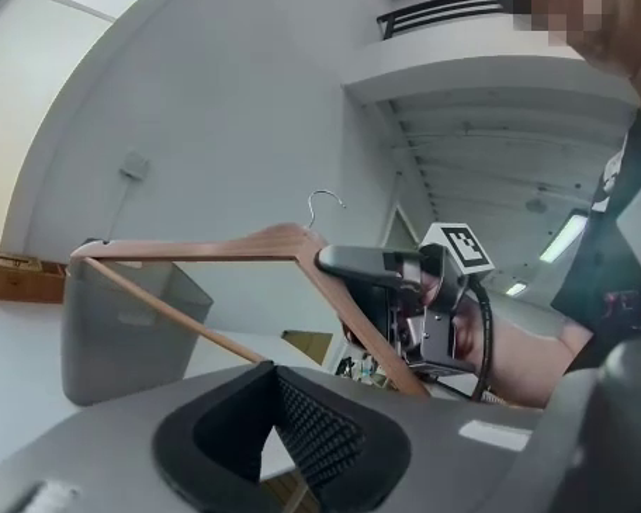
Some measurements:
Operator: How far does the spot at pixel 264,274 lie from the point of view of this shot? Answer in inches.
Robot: It's roughly 44.3 inches from the lens.
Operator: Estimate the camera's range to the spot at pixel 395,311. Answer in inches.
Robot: About 8.8 inches.
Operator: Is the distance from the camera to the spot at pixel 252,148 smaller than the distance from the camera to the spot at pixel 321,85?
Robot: Yes
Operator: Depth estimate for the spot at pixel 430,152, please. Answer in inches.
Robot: The depth is 82.0 inches.
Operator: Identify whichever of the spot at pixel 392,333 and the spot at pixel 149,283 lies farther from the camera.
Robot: Looks like the spot at pixel 149,283.
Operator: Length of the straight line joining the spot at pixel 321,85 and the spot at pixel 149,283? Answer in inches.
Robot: It's about 58.4 inches.
